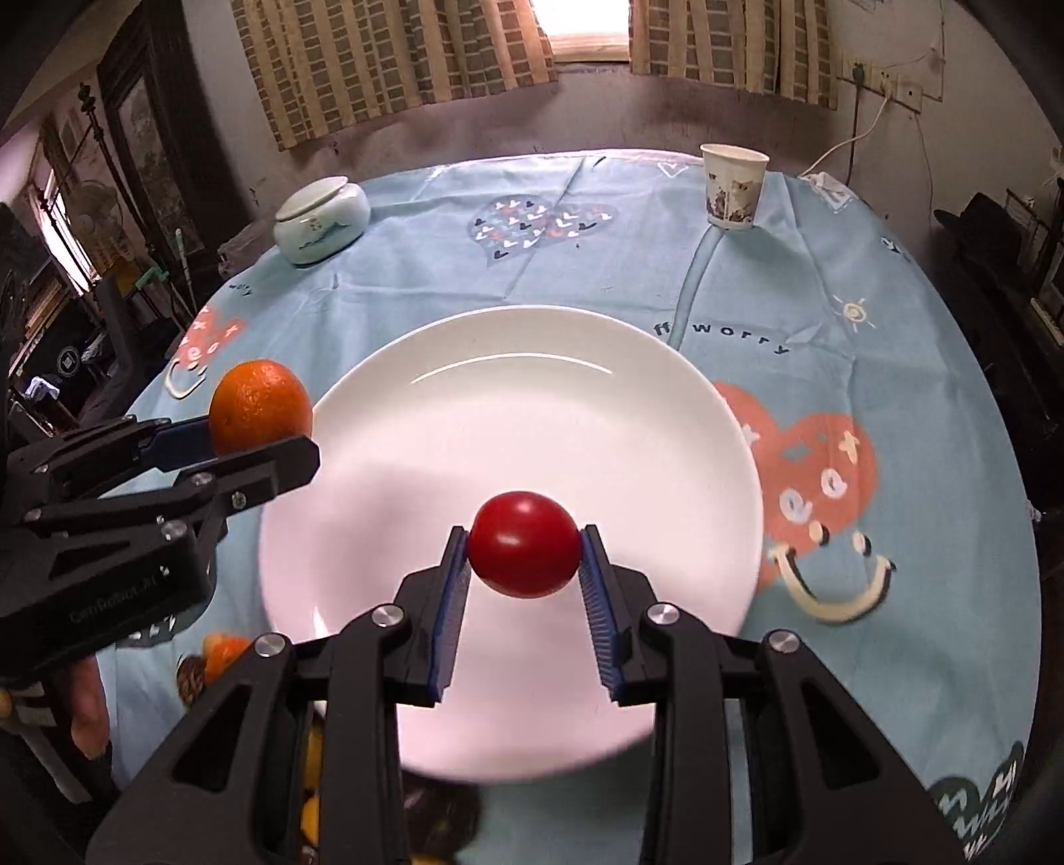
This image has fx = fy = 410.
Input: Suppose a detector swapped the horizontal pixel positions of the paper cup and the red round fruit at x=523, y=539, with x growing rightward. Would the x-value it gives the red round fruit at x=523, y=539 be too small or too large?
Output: too large
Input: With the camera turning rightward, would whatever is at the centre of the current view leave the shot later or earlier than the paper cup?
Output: earlier
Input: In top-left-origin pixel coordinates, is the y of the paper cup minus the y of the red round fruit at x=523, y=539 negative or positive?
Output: negative
